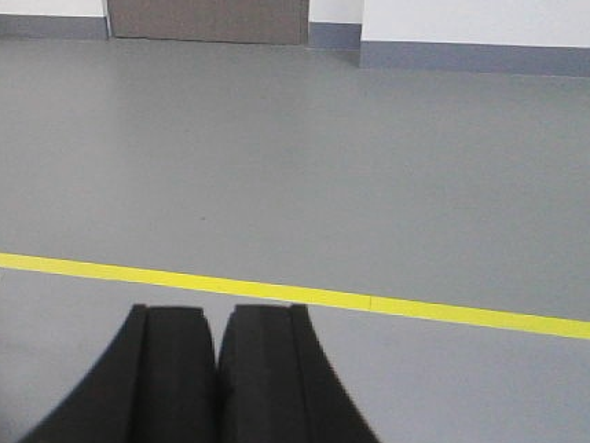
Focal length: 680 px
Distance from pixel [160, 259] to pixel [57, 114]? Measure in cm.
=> My estimate is 100.8cm.
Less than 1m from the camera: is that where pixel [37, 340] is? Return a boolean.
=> false
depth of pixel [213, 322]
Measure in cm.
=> It's roughly 141.4cm from the lens.
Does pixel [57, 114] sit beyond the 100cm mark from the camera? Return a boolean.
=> true
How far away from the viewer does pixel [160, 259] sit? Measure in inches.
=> I'd estimate 63.9in.
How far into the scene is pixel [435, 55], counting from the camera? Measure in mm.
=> 2632mm or so.
